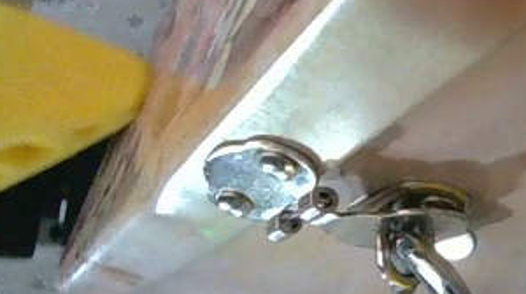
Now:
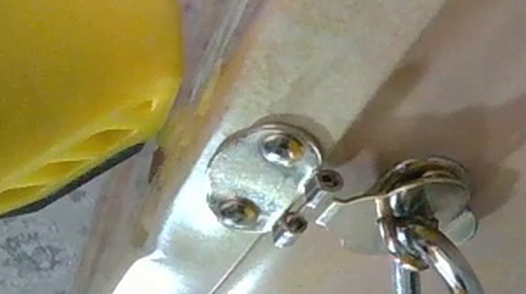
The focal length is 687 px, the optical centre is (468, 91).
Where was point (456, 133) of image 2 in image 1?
moved
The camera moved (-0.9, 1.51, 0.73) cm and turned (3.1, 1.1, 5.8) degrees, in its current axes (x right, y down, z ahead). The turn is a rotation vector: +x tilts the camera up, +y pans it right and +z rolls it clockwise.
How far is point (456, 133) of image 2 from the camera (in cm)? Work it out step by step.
In image 1: it moved, so can't triangulate
Estimated depth ≈ 8.7 cm
